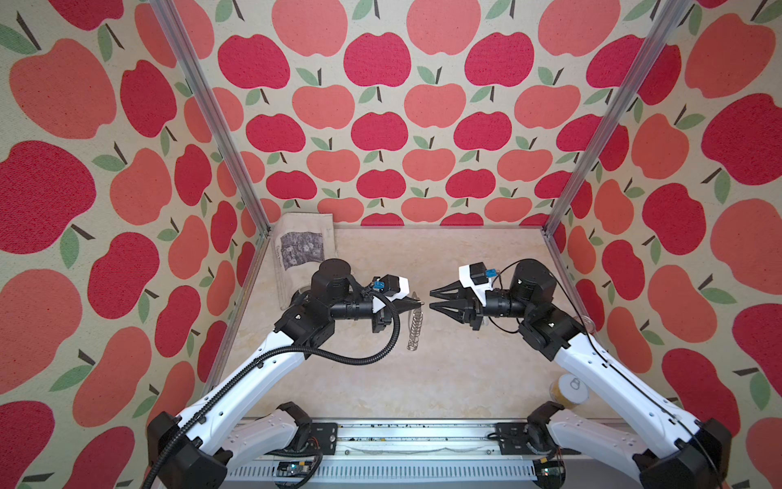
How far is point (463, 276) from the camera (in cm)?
54.0
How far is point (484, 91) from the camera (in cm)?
89.4
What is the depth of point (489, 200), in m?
1.19
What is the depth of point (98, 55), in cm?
56.4
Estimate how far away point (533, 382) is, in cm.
84.3
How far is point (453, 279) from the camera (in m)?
1.08
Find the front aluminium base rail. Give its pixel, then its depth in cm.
(345, 454), 73.4 cm
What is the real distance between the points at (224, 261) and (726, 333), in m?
1.30
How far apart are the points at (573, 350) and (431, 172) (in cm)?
76.8
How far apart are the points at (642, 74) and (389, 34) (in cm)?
68.6
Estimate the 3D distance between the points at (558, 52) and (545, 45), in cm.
4.1
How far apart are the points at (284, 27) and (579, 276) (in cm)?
120.1
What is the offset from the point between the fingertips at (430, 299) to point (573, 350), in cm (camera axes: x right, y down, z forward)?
22.0, 6.5, -13.4
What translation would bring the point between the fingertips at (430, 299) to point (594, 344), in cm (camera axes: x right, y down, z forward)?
25.8, 5.6, -12.8
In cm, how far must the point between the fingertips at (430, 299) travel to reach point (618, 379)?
33.1
